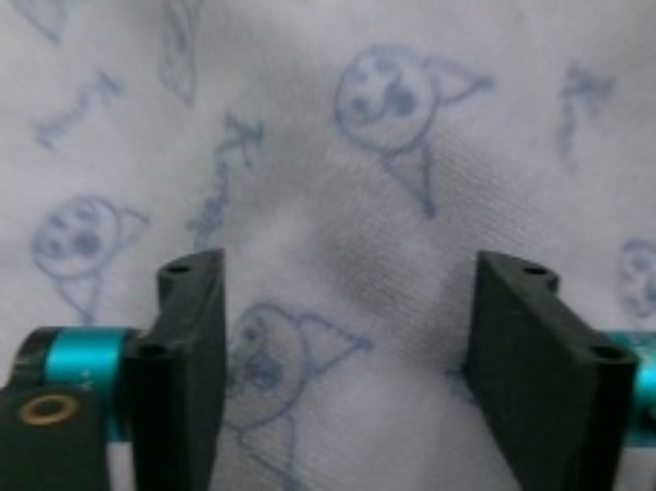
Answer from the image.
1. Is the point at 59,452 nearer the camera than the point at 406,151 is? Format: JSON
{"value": true}
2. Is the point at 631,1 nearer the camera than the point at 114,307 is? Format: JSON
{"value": false}
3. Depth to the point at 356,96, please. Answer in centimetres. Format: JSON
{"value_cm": 13.9}
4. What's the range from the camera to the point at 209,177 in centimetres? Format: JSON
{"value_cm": 14.1}
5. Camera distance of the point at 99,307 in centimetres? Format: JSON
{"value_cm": 12.3}
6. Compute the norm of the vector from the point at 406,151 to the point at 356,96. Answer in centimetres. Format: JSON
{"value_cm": 1.7}
